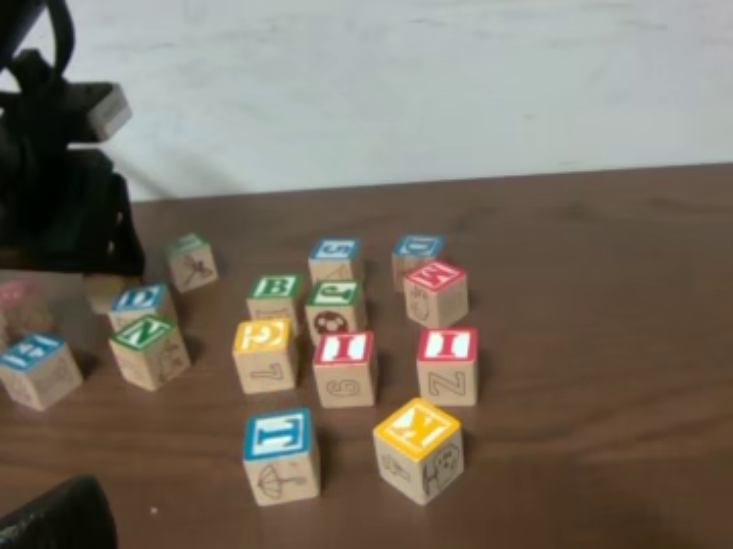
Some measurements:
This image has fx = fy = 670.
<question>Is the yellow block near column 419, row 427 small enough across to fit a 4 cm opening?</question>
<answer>yes</answer>
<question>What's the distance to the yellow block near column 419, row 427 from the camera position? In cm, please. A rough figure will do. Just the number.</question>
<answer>30</answer>
